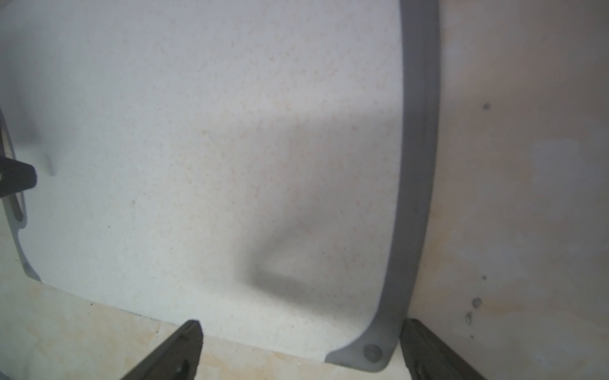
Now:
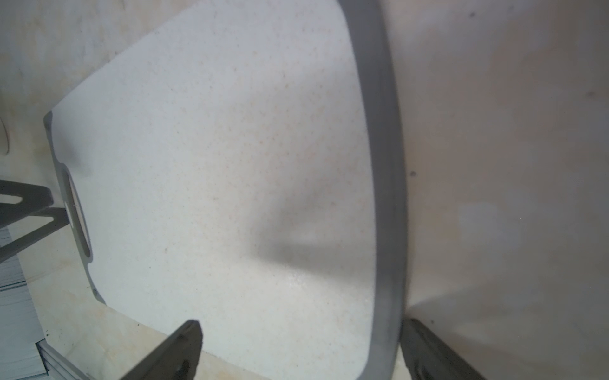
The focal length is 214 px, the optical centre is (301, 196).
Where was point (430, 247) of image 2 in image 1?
[501, 190]
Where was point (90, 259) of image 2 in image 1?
[23, 225]
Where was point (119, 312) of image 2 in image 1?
[64, 290]
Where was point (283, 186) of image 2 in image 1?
[323, 118]
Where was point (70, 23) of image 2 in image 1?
out of view
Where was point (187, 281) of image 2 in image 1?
[170, 243]
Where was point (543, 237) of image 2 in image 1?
out of view
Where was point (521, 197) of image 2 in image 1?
out of view
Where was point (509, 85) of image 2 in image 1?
out of view
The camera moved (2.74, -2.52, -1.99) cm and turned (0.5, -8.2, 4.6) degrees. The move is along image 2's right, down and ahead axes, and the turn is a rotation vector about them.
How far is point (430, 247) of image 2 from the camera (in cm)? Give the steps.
Match in image 1: (501, 190)
Lens distortion: small
Without the rotation = (501, 190) rotated by (-0.5, 8.2, -4.6) degrees = (566, 171)
Parallax in x = 566 - 430 = 136 px
Pixels from centre = 566 - 301 = 265 px
Depth = (focal length * move right - pixels from centre * move ahead) / parallax = (214 * 2.74 - 265 * (-1.99)) / 136 = (586.36 - (-527.35)) / 136 = 1113.71 / 136 = 8.2 cm
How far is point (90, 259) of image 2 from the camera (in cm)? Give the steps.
Match in image 1: (23, 225)
Lens distortion: small
Without the rotation = (23, 225) rotated by (-0.5, 8.2, -4.6) degrees = (95, 240)
Parallax in y = 240 - 259 = -19 px
Pixels from centre = 240 - 196 = 44 px
Depth = (focal length * move down - pixels from centre * move ahead) / parallax = (214 * (-2.52) - 44 * (-1.99)) / (-19) = (-539.28 - (-87.56)) / (-19) = -451.72 / (-19) = 23.8 cm
